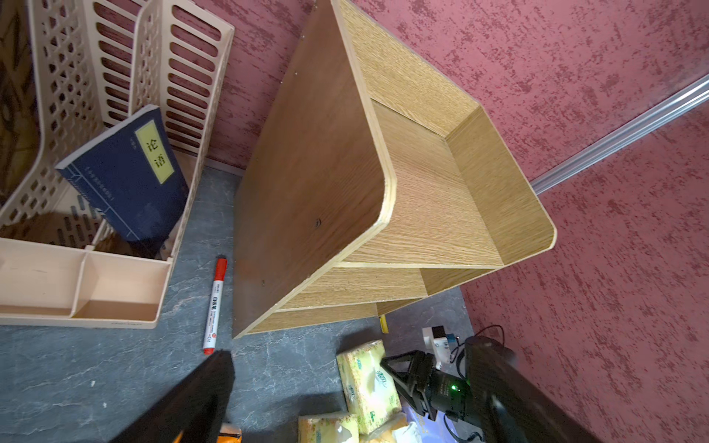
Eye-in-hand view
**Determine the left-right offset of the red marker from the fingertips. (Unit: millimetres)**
225 millimeters to the left

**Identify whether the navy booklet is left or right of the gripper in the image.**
left

